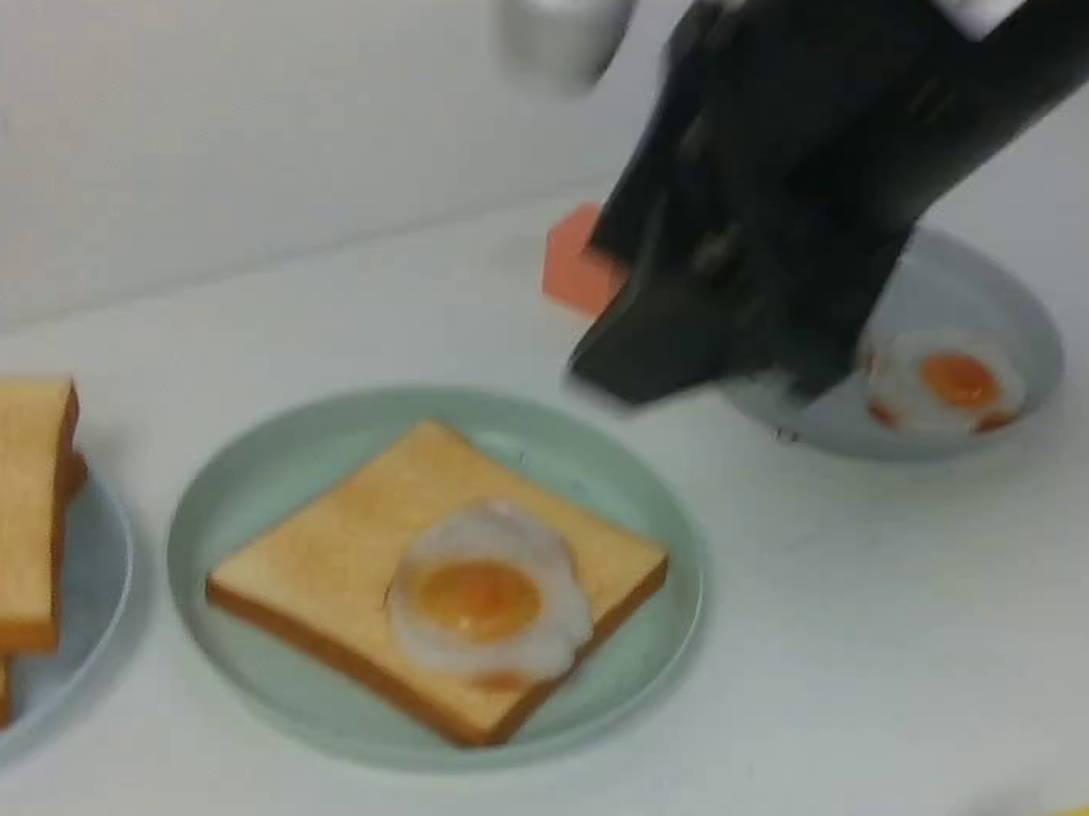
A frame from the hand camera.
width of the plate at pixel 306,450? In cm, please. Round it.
19 centimetres
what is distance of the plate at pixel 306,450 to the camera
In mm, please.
543 millimetres
